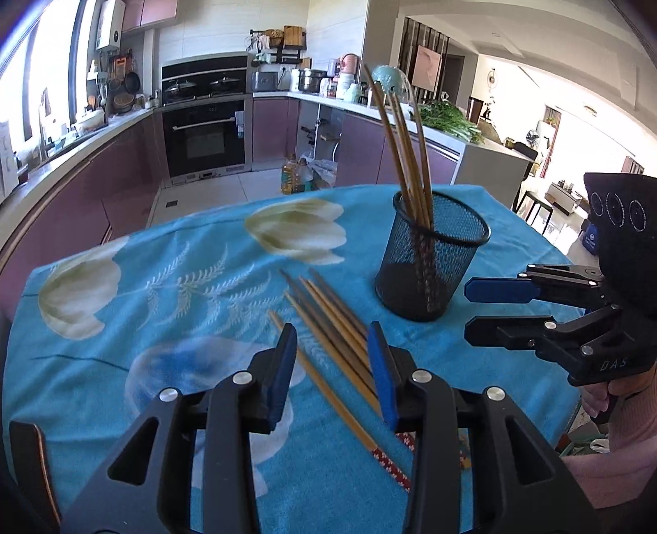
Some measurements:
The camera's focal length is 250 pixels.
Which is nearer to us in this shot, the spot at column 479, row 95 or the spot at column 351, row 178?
the spot at column 351, row 178
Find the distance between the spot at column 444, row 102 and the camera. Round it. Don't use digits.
seventy-eight centimetres
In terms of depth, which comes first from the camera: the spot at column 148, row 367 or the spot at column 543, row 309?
the spot at column 148, row 367
